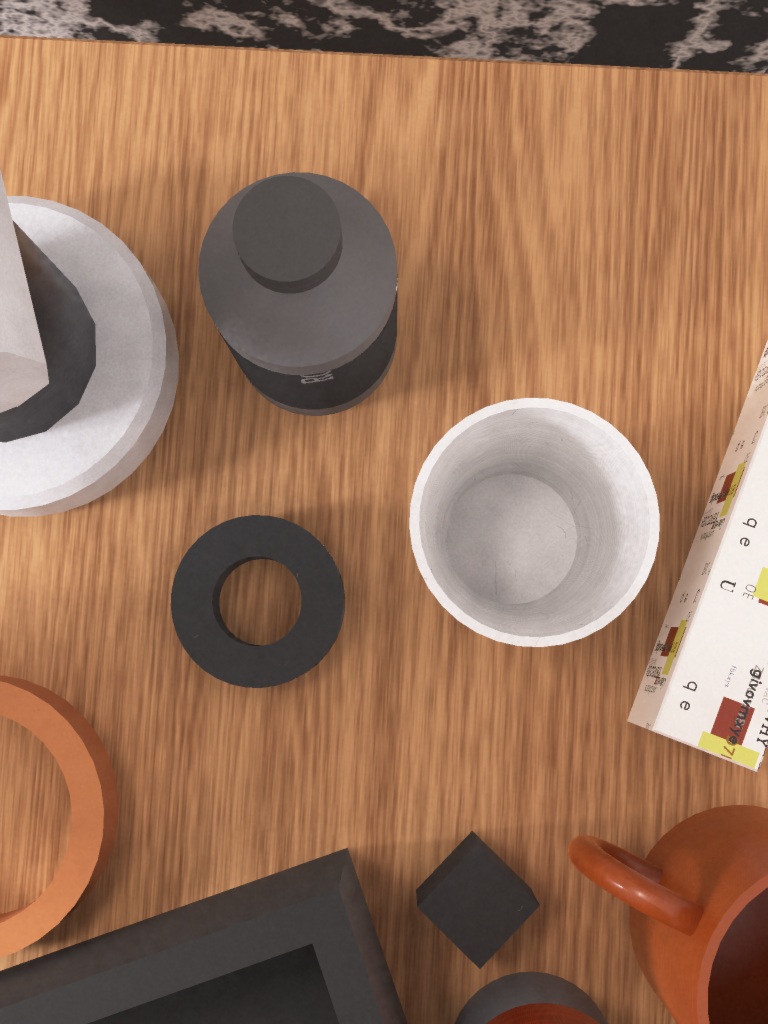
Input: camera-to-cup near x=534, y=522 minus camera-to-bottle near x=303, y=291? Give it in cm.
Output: 11
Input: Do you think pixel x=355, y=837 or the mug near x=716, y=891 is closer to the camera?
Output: mug near x=716, y=891
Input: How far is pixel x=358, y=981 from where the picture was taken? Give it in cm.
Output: 40
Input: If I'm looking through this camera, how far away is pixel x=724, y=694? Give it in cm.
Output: 43
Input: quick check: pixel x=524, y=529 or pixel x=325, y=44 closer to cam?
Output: pixel x=524, y=529
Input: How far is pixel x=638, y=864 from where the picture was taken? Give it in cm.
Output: 44
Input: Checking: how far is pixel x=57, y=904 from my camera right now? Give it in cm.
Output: 45
